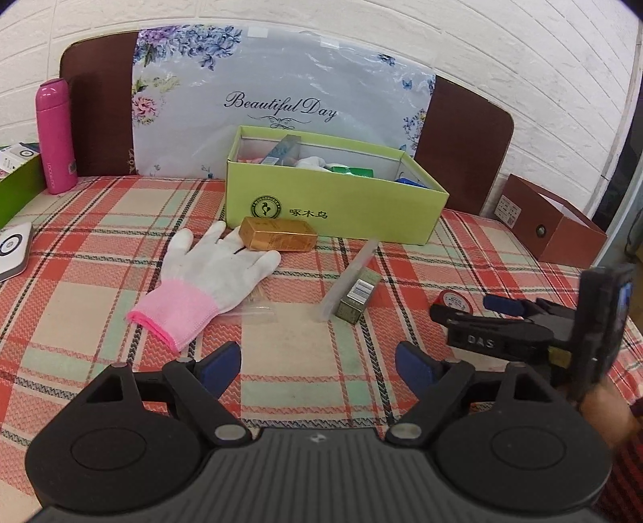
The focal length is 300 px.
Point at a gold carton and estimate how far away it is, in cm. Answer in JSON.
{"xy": [260, 233], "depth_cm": 29.4}
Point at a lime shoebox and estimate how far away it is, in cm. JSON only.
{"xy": [345, 206], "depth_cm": 34.9}
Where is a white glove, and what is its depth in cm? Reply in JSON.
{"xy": [206, 280], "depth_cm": 25.7}
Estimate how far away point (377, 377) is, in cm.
23.6
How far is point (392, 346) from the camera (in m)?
0.266
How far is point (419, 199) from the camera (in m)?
0.354
